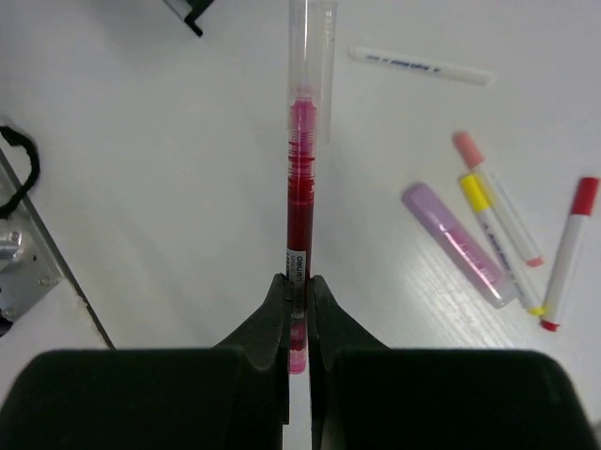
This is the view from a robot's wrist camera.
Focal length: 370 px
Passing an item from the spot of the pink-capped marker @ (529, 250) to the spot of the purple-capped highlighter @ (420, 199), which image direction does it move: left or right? left
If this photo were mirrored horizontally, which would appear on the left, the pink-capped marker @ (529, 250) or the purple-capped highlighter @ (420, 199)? the pink-capped marker
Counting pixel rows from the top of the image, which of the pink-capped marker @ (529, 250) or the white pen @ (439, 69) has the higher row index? the pink-capped marker
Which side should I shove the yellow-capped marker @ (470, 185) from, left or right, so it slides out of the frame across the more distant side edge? right
